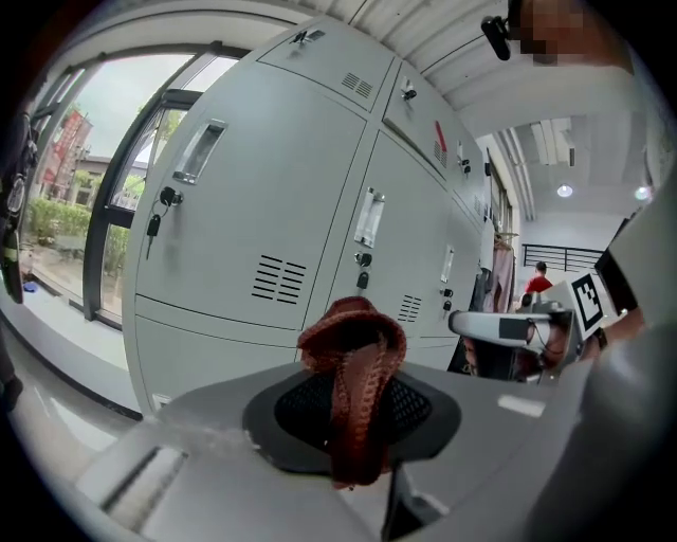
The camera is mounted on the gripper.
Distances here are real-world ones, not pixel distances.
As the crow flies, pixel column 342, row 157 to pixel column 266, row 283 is 24.3 centimetres.
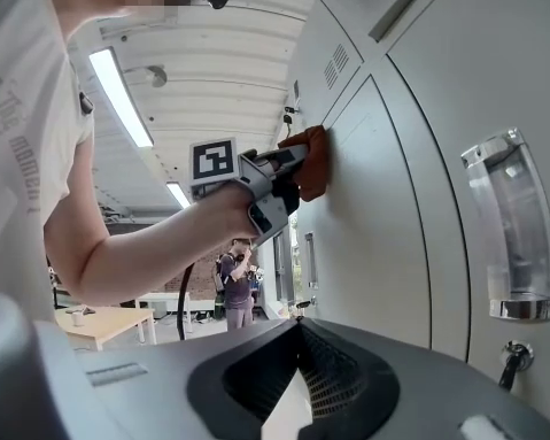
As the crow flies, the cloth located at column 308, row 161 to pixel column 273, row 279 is 336.7 centimetres.
